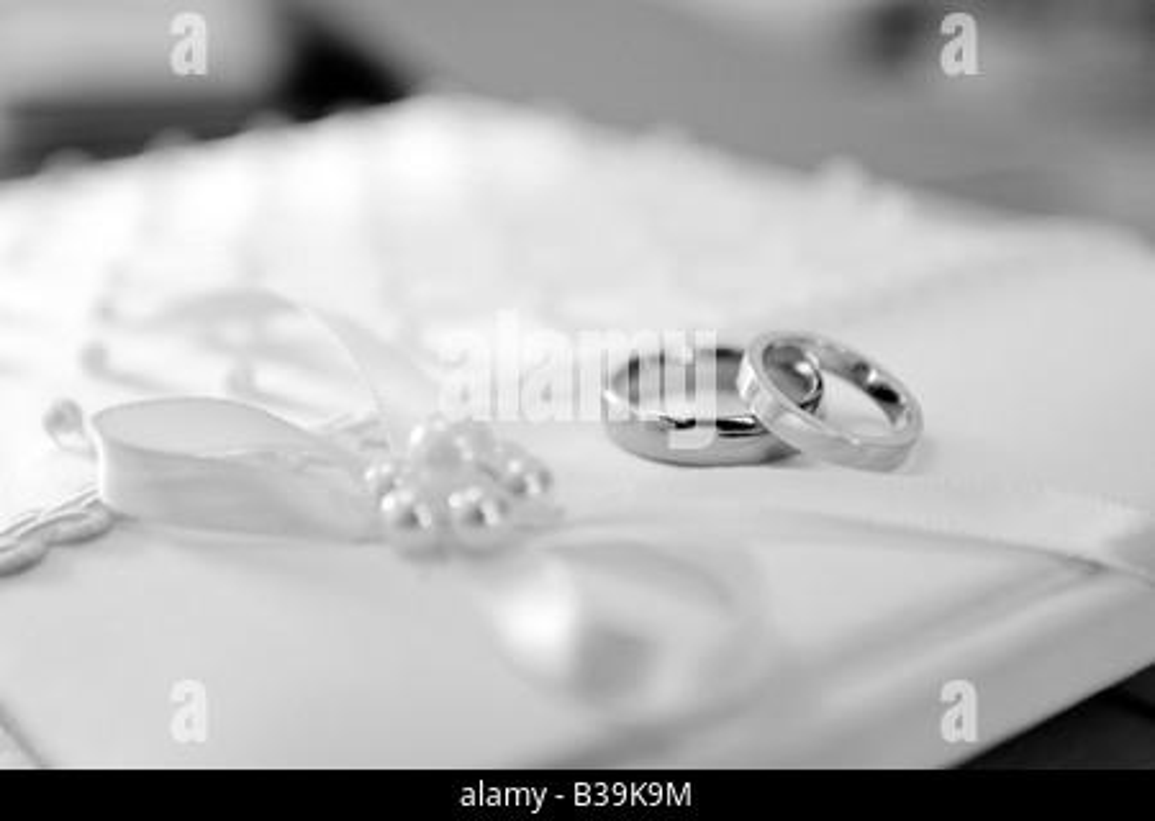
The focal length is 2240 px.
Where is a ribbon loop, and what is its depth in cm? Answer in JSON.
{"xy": [229, 470], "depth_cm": 21.3}
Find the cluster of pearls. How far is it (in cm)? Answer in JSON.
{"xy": [460, 491], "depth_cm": 21.4}
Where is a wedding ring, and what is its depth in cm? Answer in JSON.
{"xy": [694, 424], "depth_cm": 23.2}
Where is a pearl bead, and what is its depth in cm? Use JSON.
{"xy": [409, 522], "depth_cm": 21.2}
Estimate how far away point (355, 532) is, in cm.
21.8
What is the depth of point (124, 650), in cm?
20.5
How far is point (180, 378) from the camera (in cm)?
26.9
